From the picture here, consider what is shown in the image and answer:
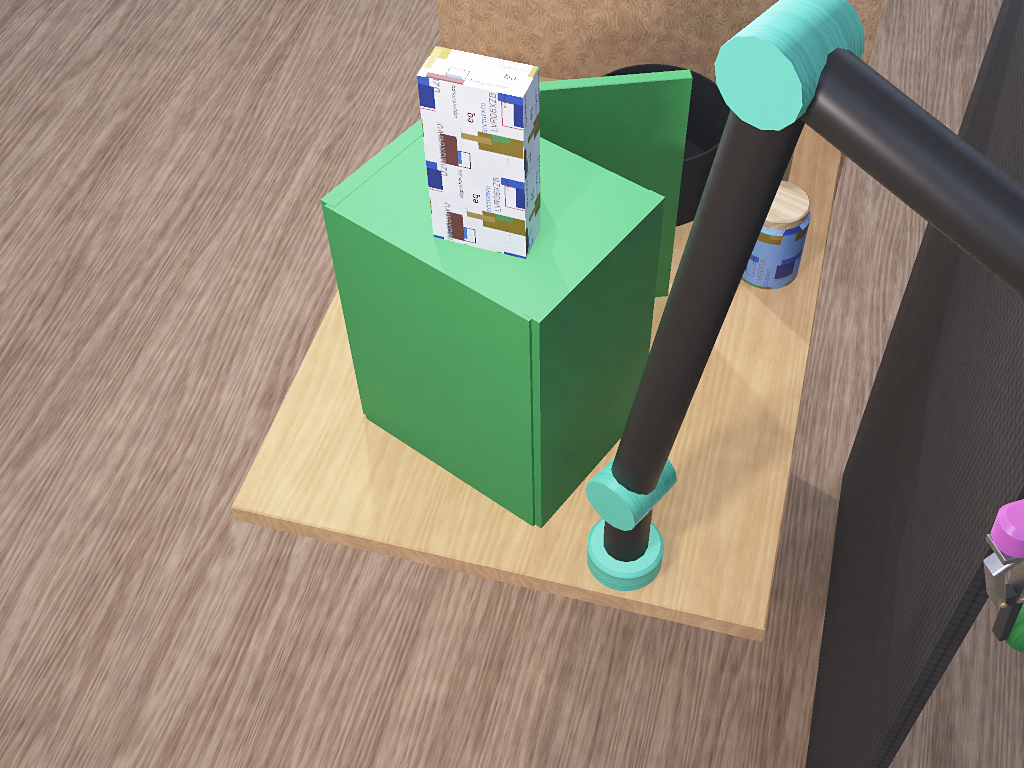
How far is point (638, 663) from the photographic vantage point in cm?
213.5

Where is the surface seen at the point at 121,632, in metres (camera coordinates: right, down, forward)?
(-0.707, 0.450, 2.196)

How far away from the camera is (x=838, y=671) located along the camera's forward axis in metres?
1.832

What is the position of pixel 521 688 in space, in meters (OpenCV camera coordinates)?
(0.017, 0.530, 2.111)

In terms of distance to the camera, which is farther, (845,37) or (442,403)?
(442,403)

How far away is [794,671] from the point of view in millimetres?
2118

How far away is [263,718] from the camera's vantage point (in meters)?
2.088

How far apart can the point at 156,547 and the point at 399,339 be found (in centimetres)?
126.8

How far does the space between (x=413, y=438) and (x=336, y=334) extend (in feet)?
0.679

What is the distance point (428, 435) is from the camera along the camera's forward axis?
52.43 inches

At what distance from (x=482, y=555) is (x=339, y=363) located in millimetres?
321

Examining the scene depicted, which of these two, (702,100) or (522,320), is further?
(702,100)

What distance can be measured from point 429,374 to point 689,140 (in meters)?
0.654

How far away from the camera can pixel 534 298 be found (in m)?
1.066

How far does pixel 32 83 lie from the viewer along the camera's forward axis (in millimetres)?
3198

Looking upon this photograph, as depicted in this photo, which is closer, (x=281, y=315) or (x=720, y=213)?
(x=720, y=213)

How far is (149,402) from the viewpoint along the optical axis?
2.524 meters
